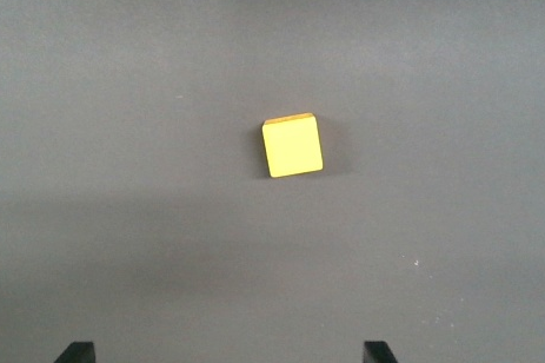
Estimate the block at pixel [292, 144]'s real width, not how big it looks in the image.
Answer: Maybe 2.1 inches.
